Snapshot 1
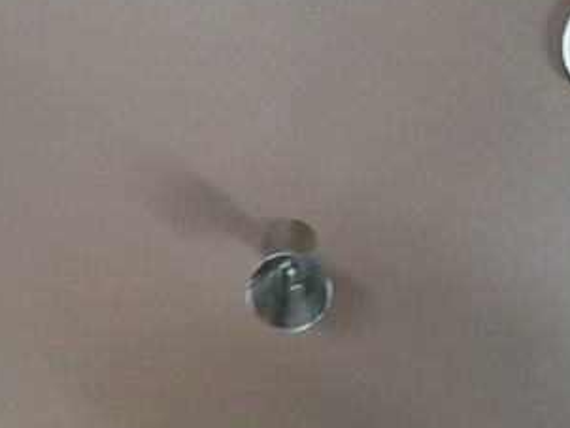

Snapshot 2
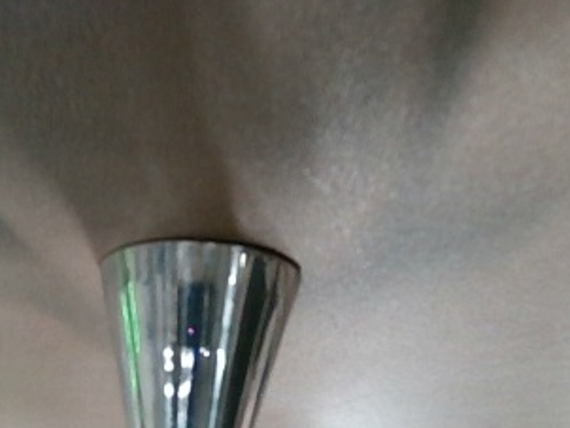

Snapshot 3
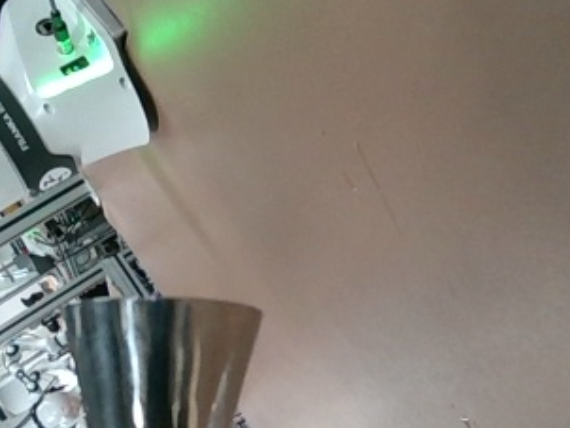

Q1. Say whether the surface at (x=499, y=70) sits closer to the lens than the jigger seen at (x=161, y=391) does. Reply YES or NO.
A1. NO

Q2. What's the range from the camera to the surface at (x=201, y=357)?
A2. 5.3 in

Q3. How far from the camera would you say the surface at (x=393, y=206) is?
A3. 17.0 in

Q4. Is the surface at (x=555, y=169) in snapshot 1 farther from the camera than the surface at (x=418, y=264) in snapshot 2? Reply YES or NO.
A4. YES

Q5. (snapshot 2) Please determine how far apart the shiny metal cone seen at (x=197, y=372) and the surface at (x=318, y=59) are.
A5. 2.8 in

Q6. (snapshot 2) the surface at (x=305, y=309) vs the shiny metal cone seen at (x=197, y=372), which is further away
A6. the surface at (x=305, y=309)

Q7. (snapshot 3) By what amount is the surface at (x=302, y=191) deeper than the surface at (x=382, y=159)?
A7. 4.7 in

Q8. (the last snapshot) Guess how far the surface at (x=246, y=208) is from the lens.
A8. 26.1 in

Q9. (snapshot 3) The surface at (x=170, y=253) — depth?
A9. 43.1 in

